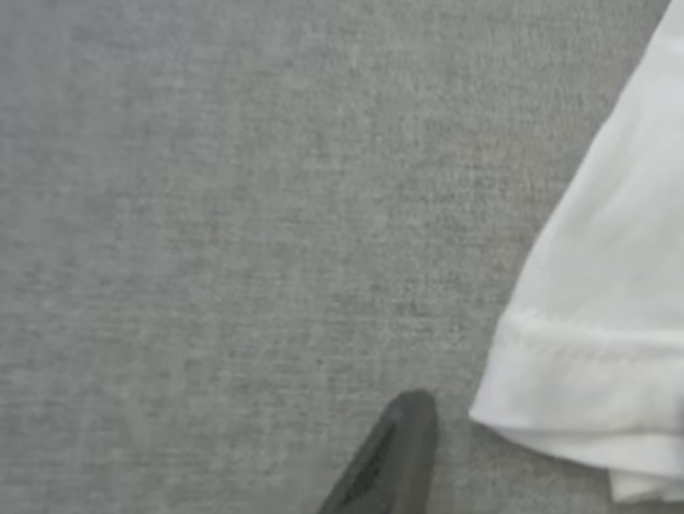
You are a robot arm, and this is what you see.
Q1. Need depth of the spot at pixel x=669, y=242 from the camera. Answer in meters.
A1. ~0.099m

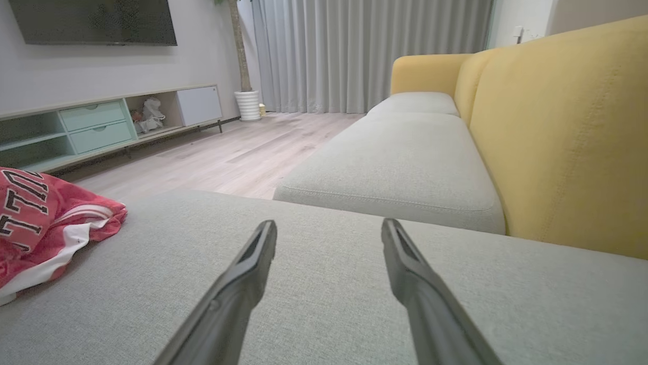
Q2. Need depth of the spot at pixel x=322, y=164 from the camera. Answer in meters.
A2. ~0.747m

